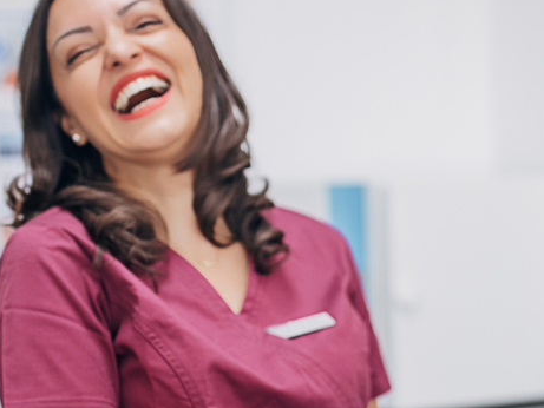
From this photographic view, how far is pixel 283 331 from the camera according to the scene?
1063mm

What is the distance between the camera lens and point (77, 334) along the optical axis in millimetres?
936

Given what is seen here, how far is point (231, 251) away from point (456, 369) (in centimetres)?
87

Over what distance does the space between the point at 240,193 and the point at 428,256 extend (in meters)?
0.74

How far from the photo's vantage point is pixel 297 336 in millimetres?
1064

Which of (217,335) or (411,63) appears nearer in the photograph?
(217,335)

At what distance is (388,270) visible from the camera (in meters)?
1.83

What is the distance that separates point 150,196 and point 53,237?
184mm

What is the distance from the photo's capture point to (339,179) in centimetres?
224

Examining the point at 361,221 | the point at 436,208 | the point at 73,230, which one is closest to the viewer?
the point at 73,230

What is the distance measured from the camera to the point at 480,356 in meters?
1.85

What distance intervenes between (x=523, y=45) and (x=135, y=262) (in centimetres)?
154

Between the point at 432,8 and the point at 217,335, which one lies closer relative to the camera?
the point at 217,335

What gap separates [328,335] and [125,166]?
327 mm

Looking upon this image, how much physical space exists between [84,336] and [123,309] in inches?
2.8

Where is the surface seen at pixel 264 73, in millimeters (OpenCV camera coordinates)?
(-15, -327, 2223)

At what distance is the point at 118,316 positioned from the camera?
3.31 feet

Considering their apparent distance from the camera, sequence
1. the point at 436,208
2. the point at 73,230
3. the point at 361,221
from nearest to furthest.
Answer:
the point at 73,230
the point at 436,208
the point at 361,221

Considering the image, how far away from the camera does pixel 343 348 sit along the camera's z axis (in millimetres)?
1087

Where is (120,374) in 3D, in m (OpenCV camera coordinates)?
(-0.17, 0.19, 1.01)

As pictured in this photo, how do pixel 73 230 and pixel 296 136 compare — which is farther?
pixel 296 136

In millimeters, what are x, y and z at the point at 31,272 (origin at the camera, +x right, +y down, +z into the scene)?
(-243, 71, 933)

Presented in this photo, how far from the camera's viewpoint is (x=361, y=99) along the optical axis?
2301 millimetres
